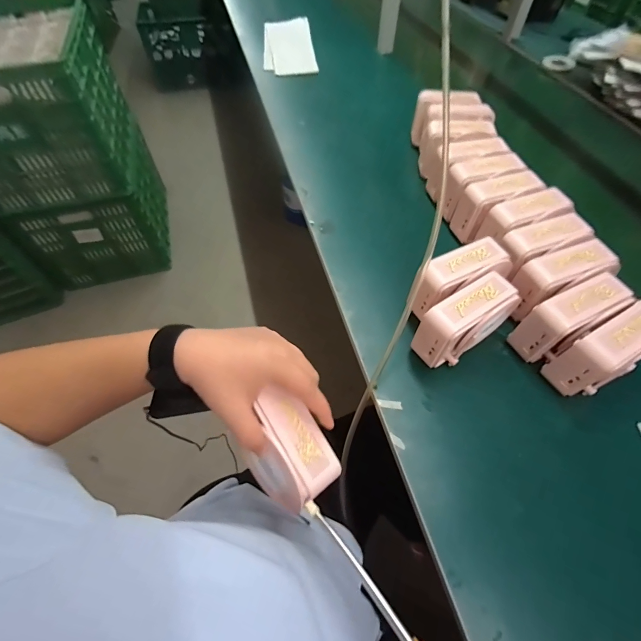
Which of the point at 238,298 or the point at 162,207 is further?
the point at 162,207

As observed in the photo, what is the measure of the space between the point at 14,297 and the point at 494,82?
1.99 meters

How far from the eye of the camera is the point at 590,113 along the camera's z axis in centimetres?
100.6

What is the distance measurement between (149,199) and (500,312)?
150.3 centimetres

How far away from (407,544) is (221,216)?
1936mm

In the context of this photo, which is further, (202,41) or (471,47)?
(202,41)

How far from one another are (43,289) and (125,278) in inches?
11.72

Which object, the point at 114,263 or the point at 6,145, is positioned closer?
the point at 6,145

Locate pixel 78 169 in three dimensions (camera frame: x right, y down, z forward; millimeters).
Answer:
(-790, -492, 1116)

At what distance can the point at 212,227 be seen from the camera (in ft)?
6.79

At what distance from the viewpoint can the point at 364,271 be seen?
113.9cm

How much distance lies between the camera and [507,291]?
42.6 cm

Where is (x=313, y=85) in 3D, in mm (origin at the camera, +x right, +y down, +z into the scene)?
(-21, -675, 983)

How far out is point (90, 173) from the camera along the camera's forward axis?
1137 mm

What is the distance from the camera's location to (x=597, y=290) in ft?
1.37

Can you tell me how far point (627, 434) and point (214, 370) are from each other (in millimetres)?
491

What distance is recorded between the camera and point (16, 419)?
0.29 meters

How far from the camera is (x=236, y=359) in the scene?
0.983ft

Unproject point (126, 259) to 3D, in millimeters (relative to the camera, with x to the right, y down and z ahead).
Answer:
(-817, -258, 1442)

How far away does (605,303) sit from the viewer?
410 millimetres

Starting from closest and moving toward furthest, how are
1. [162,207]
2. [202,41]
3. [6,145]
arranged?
[6,145] → [162,207] → [202,41]

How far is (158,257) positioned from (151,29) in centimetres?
169.5

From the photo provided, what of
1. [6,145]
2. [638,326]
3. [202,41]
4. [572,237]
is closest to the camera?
[638,326]
